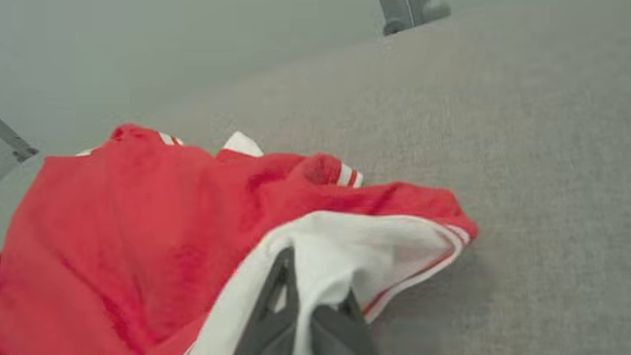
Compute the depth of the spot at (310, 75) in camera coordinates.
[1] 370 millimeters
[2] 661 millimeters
1
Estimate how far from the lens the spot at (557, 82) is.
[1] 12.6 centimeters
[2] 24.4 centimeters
2
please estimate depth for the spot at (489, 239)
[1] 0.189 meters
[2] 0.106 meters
1
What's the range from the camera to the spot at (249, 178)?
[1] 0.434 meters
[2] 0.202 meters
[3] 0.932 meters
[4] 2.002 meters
2
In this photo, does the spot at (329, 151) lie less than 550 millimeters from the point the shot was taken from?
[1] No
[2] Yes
2
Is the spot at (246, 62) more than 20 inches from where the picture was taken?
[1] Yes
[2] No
1
